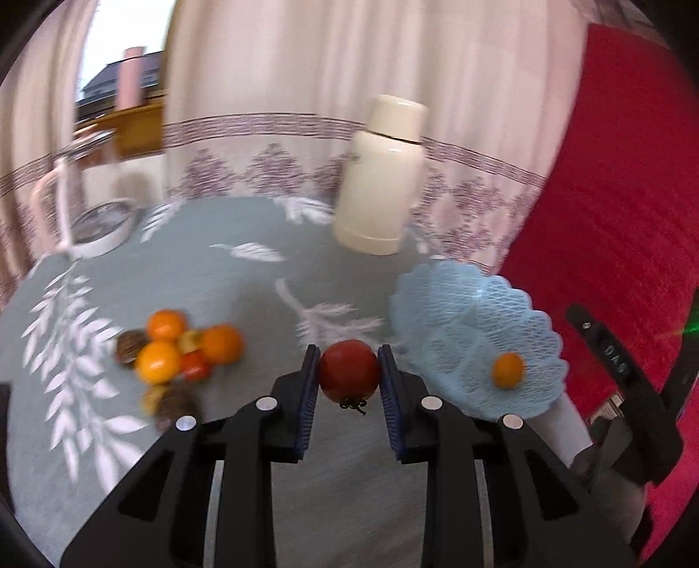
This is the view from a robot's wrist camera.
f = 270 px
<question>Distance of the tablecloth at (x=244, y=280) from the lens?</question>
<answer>31.6 centimeters.</answer>
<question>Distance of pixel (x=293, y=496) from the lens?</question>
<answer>14.6 centimeters.</answer>
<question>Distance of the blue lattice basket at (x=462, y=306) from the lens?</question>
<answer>33.2 centimeters.</answer>
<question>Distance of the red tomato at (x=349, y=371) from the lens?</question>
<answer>10.7 centimeters.</answer>
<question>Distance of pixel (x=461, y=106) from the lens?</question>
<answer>57.6 centimeters.</answer>
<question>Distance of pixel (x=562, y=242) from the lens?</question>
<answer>79.4 centimeters.</answer>
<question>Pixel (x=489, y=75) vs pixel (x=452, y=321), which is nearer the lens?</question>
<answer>Pixel (x=452, y=321).</answer>
